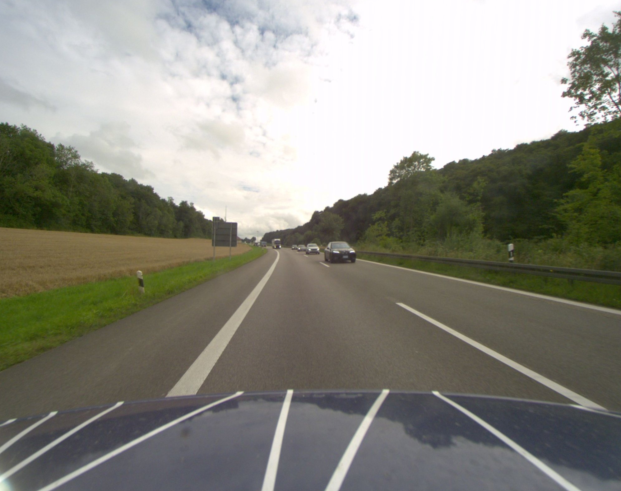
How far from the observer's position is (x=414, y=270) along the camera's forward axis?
16.0 meters

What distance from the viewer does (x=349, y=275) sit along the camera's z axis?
14.5 m

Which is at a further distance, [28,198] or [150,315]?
[28,198]

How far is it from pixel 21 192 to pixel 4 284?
80837mm

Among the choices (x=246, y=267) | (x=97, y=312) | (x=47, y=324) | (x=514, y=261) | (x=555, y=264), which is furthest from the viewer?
(x=246, y=267)

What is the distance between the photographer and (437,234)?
40763 millimetres

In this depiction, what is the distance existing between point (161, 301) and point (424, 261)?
43.1 feet

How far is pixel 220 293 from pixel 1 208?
8268cm

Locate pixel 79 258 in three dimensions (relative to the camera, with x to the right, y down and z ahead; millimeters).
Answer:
(-17205, 954, 19859)

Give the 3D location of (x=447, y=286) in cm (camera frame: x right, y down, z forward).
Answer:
(484, 148, 1051)

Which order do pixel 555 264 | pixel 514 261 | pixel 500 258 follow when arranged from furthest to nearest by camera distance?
pixel 500 258 > pixel 514 261 > pixel 555 264

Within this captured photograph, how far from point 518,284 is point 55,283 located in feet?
56.7

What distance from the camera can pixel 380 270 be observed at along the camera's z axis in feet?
55.0

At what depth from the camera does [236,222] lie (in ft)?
113

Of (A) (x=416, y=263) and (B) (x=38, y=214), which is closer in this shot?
(A) (x=416, y=263)

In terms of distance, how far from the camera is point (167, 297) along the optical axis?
8966 millimetres

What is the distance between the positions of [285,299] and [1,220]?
267ft

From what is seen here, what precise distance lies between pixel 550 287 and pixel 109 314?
11.9 m

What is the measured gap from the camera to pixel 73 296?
35.1 feet

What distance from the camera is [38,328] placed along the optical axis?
552 cm

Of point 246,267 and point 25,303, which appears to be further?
point 246,267

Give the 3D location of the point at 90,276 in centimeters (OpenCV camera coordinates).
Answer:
(-1099, 153, 1332)

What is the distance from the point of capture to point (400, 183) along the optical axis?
58.3m
